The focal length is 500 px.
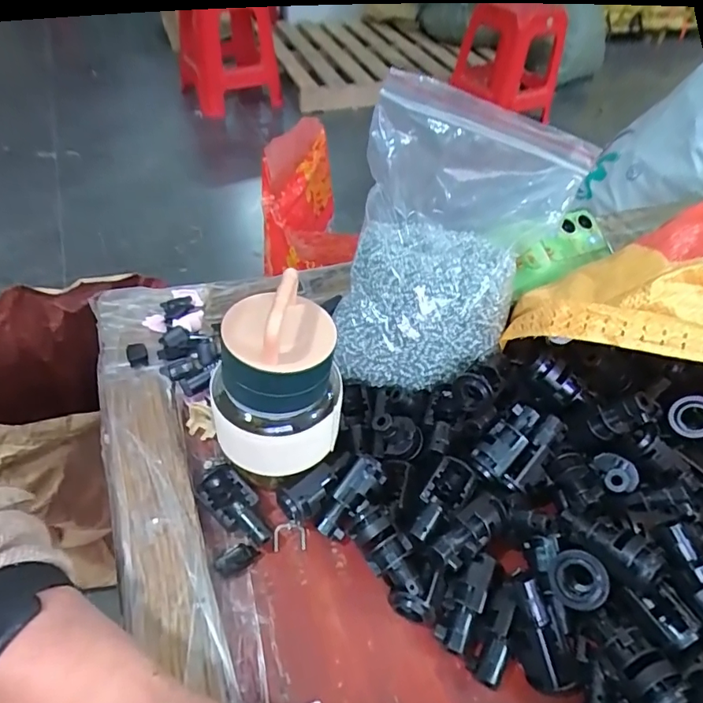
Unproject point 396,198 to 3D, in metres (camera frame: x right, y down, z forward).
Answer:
(0.030, -0.104, 0.340)

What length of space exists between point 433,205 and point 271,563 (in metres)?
0.257

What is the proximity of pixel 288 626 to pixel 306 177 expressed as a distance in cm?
55.6

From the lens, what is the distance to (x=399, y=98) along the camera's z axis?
0.988 ft

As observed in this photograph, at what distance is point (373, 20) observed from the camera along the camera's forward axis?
219.2 cm

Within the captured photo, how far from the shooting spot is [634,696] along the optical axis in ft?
0.751

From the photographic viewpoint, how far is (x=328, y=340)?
26.0 cm

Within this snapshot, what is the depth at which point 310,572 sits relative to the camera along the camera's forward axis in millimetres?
291

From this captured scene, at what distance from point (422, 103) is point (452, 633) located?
0.978 feet

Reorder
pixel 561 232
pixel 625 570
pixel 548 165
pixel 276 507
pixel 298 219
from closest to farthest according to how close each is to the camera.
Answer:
1. pixel 625 570
2. pixel 276 507
3. pixel 548 165
4. pixel 561 232
5. pixel 298 219

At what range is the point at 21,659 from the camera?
18.5 cm

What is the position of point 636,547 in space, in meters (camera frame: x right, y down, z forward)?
(0.146, 0.101, 0.258)

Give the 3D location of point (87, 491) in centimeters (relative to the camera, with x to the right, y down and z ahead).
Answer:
(-32.2, 17.1, 61.2)

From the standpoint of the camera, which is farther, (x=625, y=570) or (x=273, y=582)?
(x=273, y=582)

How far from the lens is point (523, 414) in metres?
0.312

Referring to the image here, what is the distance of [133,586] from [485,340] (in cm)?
25.3

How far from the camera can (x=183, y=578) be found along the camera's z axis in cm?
26.9

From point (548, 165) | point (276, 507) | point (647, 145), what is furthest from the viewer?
point (647, 145)

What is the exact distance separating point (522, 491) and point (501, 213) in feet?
0.620

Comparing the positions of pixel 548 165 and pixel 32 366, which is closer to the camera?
pixel 548 165

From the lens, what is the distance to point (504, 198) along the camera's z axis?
1.165 feet

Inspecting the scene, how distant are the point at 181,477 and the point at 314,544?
91mm

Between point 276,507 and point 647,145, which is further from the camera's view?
point 647,145
